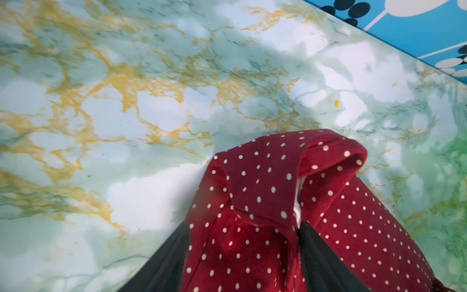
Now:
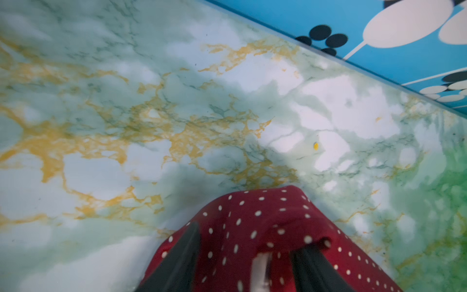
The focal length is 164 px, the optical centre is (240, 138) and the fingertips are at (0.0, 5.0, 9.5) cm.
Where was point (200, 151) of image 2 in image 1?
[240, 98]
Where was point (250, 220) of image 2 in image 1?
[295, 141]
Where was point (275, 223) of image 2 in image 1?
[320, 140]
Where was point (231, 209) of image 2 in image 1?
[273, 139]
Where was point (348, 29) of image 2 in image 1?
out of view
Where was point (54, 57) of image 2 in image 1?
[129, 10]
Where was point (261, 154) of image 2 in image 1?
[290, 106]
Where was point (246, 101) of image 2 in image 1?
[279, 59]
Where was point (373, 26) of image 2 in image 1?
out of view
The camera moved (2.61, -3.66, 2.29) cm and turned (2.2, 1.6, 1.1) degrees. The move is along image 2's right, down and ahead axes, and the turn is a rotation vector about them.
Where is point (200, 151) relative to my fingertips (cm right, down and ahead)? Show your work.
Same point in image 1: (240, 98)
Lens distortion: small, but non-square pixels can throw off triangulation
Depth ~ 12.5 cm
Right of the camera = (x - centre x) * depth / focal length = (200 - 240) * 12.5 / 164 = -3.0 cm
Down from the camera = (y - centre y) * depth / focal length = (151 - 138) * 12.5 / 164 = 1.0 cm
From the fingertips = (right, down, depth) - fingertips = (-3.0, 1.0, 12.5) - (0.0, 5.0, 9.5) = (-3.0, -4.0, 3.0) cm
Would the fingertips close on that exact spot? no
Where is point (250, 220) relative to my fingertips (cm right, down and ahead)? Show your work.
Same point in image 1: (295, 141)
Lens distortion: small
With the camera's turn undone = (295, 141) rotated by (-2.2, -1.6, -1.1) degrees = (290, 146)
Parallax in y = 146 - 220 = -74 px
Pixels from centre = 146 - 138 = 8 px
Depth = (focal length * move down - pixels from centre * move ahead) / parallax = (164 * (-3.66) - 8 * 2.29) / (-74) = (-600.24 - 18.32) / (-74) = -618.56 / (-74) = 8.4 cm
Right of the camera ~ 0.5 cm
Down from the camera ~ 4.0 cm
From the fingertips = (right, down, depth) - fingertips = (0.5, 4.0, 8.4) - (0.0, 5.0, 9.5) = (0.5, -1.0, -1.1) cm
Would the fingertips close on that exact spot? maybe
